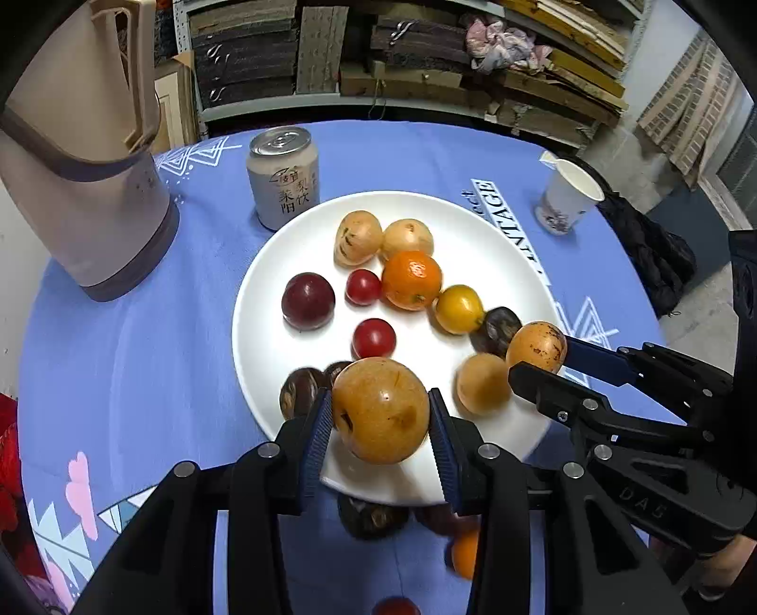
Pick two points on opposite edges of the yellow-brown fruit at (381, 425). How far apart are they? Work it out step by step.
Physical size ~ 4.4 cm
Edges: (377, 356), (384, 465)
Size in pixels = sqrt((384 - 377)**2 + (465 - 356)**2) = 109 px
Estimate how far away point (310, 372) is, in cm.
16.6
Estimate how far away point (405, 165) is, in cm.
33.6
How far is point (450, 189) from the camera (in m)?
0.325
